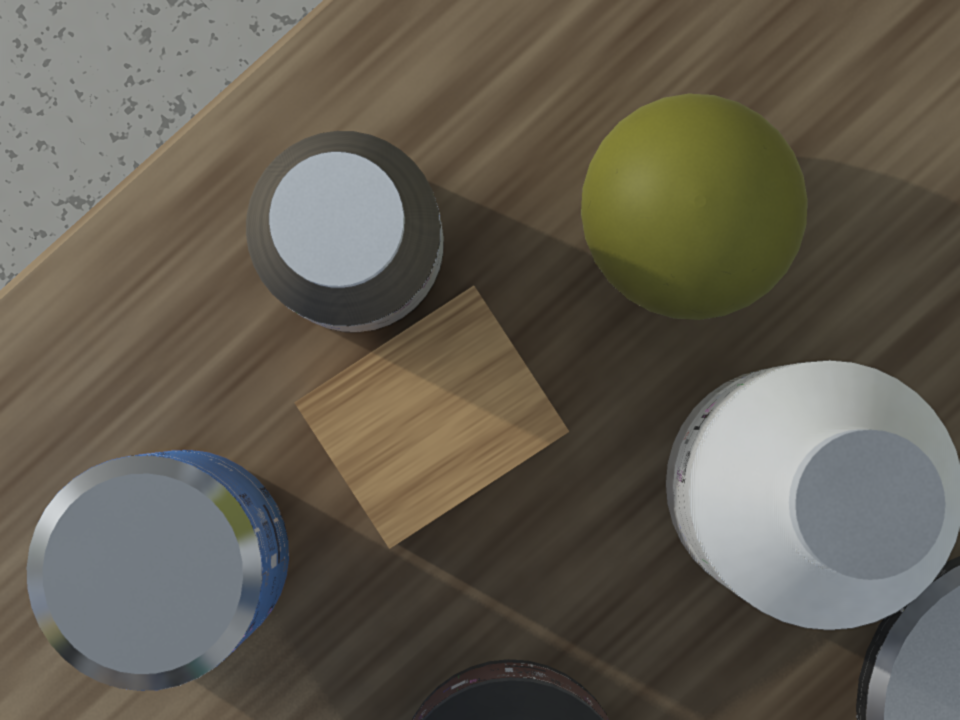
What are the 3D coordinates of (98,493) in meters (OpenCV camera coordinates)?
(-0.085, 0.030, 0.889)

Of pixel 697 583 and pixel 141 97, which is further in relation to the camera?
pixel 141 97

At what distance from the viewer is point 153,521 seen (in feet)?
2.917

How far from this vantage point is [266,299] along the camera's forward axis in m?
1.024

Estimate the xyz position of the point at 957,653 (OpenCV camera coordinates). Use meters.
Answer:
(0.119, 0.073, 0.988)

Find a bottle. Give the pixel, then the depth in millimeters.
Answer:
[345,231], 888 millimeters

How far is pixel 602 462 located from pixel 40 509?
14.5 centimetres

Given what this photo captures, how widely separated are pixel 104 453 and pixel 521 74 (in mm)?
145

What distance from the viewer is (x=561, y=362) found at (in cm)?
102.4

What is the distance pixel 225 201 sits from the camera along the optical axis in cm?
102.4

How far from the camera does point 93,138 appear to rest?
1823 mm

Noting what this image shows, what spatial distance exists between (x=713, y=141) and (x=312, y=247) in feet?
0.426

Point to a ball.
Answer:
(694, 206)

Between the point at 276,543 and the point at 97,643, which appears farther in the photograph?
the point at 276,543

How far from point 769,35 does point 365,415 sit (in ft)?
0.493

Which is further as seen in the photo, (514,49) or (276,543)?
(514,49)

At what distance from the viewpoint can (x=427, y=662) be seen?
3.355ft

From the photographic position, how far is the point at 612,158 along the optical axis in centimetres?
98.0

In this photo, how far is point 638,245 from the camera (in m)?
0.974
